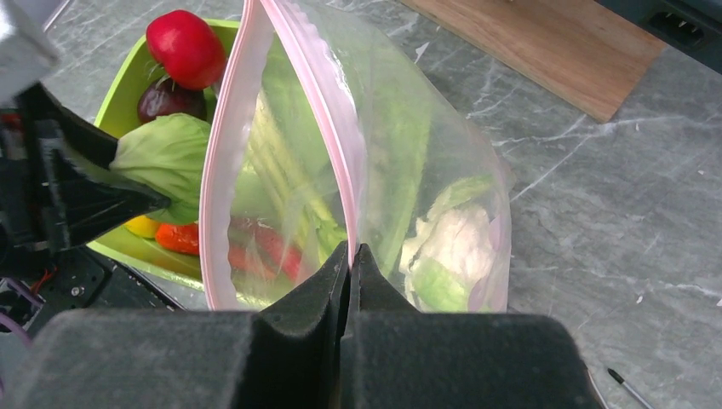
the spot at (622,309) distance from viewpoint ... 370 mm
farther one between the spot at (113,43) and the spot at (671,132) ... the spot at (113,43)
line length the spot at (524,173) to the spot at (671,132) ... 164 mm
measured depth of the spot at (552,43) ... 427 mm
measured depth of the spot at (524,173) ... 411 mm
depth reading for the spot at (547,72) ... 421 mm
